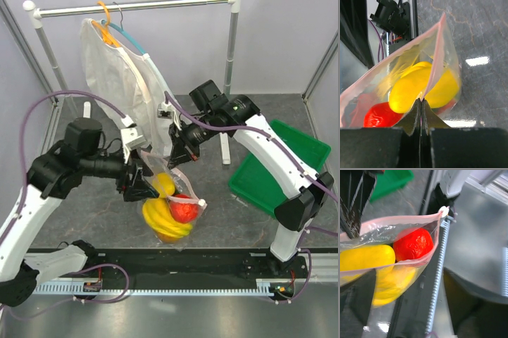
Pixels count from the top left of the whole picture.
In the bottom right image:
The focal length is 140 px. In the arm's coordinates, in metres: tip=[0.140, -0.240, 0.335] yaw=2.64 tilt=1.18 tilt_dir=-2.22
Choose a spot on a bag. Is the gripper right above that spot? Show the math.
Bag: pixel (367, 232)
Spot straight below the gripper: (395, 278)
Error right in the image ≈ -0.048 m
Error up in the image ≈ 0.058 m
Image right, in the arm's axes = (cos(yaw), sin(yaw)) = (cos(2.64), sin(2.64)) = (-0.877, 0.481)
Image up, in the arm's axes = (-sin(yaw), cos(yaw)) = (-0.481, -0.877)
Move = error right × image right + error up × image up = -0.048 × (-0.877, 0.481) + 0.058 × (-0.481, -0.877) = (0.014, -0.074) m
Target = tip + move = (0.140, -0.240) + (0.014, -0.074) = (0.154, -0.314) m
Length of the move = √(0.014² + (-0.074)²) = 0.075 m
Lined up (within 0.02 m)? 0.075 ≥ 0.02, so no
